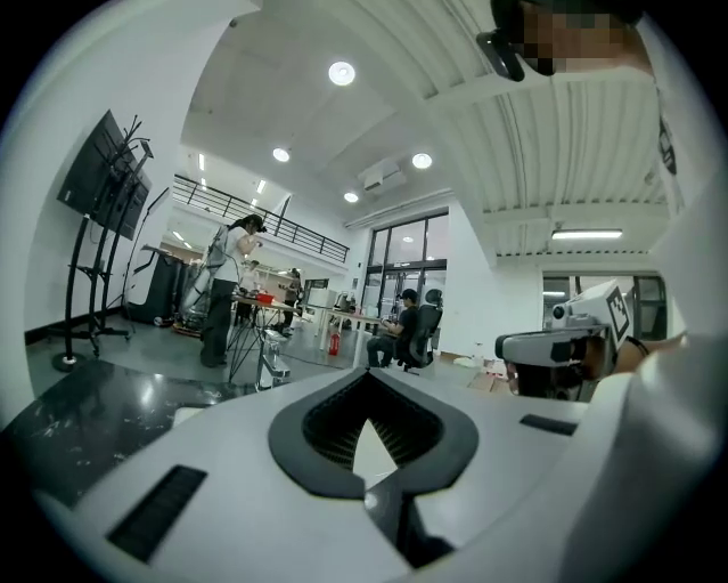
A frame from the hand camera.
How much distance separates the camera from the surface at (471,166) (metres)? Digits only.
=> 1.4
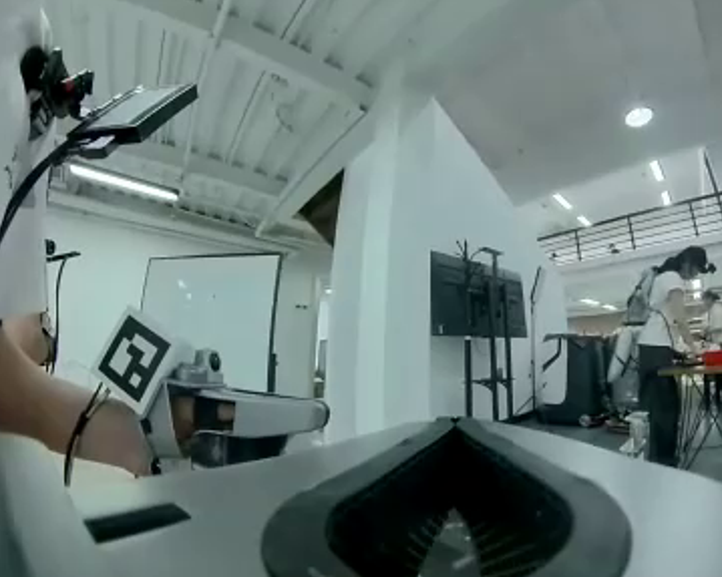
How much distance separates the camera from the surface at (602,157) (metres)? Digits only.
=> 4.8
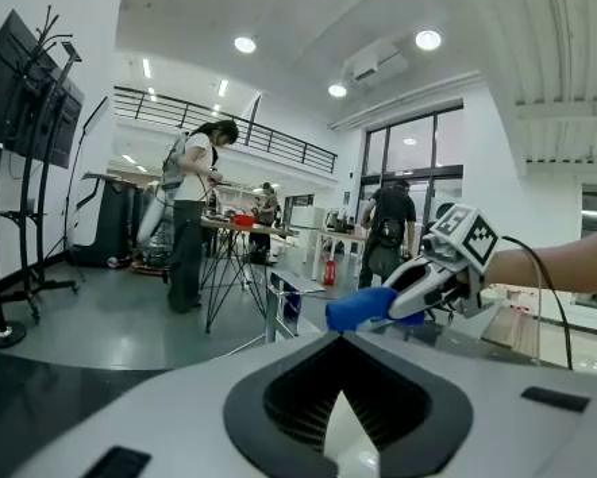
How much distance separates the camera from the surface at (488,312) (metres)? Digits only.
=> 2.1
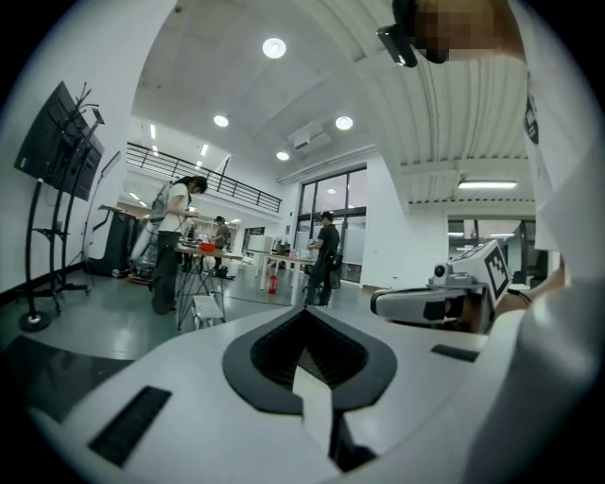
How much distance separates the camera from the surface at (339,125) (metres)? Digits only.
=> 3.6
